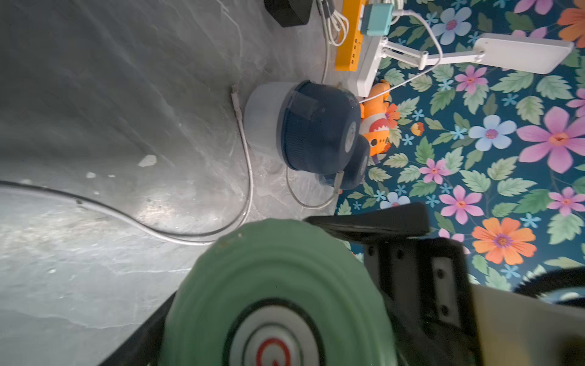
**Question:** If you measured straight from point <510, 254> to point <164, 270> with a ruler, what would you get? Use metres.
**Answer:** Point <510, 254> and point <164, 270> are 0.834 metres apart.

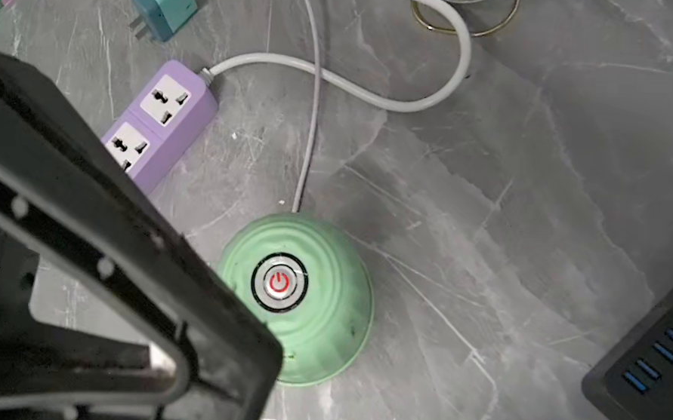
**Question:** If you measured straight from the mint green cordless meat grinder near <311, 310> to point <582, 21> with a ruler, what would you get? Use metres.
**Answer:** The mint green cordless meat grinder near <311, 310> and point <582, 21> are 0.300 metres apart.

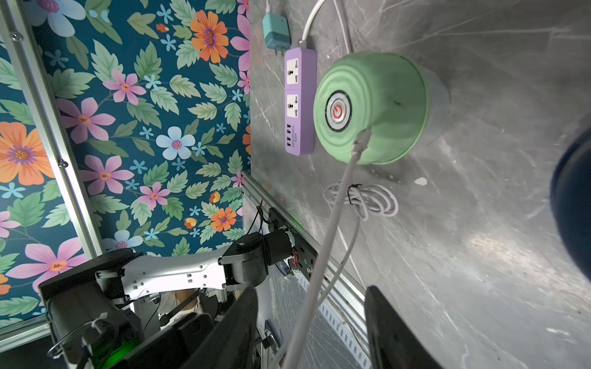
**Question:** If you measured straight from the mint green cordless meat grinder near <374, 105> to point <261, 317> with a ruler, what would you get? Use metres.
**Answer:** The mint green cordless meat grinder near <374, 105> and point <261, 317> are 0.858 metres apart.

